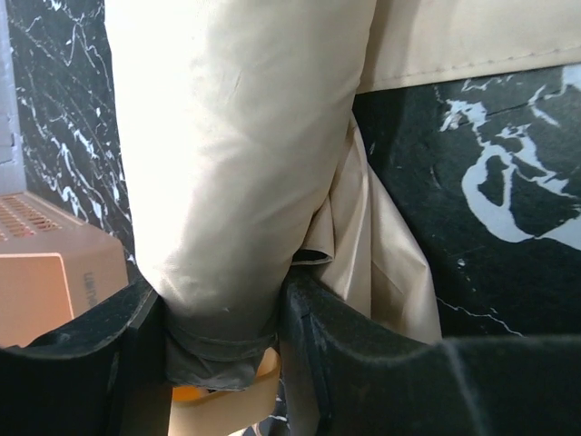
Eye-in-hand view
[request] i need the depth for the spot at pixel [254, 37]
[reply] ~83 millimeters
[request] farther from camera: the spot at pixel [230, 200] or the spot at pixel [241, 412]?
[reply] the spot at pixel [241, 412]
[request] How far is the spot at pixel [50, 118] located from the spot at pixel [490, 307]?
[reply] ~379 millimeters
